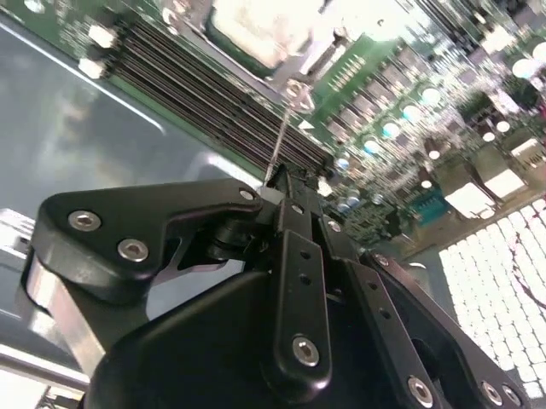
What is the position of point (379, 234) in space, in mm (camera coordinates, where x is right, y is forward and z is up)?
(81, 254, -24)

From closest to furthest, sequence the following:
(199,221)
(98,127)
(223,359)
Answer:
(223,359) → (199,221) → (98,127)

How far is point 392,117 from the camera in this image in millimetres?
192

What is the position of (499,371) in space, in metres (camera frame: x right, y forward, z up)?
(0.058, 0.085, -0.043)

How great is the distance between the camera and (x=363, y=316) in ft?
0.264

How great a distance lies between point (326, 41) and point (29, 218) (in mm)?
154

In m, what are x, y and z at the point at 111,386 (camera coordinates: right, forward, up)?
(-0.024, 0.050, -0.027)

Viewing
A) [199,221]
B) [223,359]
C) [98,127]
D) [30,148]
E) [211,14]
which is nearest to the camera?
[223,359]

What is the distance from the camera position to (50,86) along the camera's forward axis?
0.586 ft

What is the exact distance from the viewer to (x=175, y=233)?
0.290ft

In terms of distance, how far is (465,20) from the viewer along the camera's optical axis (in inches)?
6.01

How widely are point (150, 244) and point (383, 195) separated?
0.190 meters

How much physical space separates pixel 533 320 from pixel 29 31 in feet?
0.967

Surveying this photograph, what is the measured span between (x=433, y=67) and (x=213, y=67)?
11.6 centimetres

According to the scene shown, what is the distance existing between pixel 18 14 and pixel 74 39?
1.18 inches

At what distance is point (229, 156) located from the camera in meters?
0.226

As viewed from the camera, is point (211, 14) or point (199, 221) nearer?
point (199, 221)

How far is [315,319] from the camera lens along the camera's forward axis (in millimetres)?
71

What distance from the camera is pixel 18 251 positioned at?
0.126m

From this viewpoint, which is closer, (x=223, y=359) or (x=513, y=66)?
(x=223, y=359)

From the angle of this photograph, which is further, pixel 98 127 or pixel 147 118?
pixel 147 118

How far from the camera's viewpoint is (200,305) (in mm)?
70

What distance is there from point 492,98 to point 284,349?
0.184 meters
